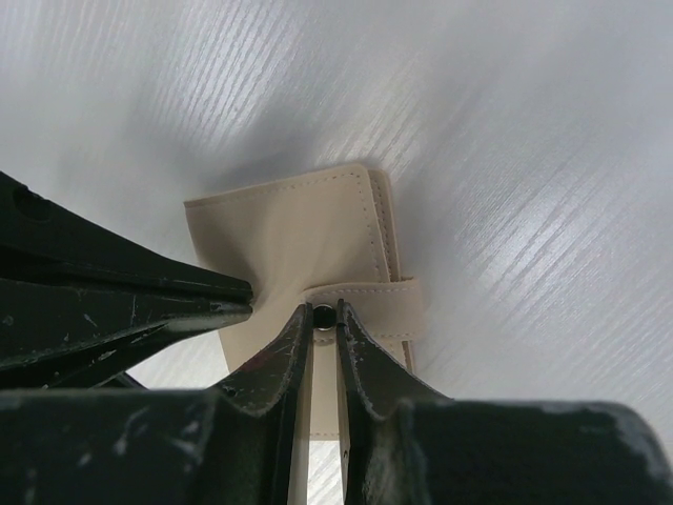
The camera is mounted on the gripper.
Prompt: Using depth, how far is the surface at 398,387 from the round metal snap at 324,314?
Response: My estimate is 5.6 cm.

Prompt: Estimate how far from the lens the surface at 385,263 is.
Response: Its depth is about 14.2 cm.

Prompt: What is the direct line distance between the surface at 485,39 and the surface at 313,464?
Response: I get 18.5 cm.

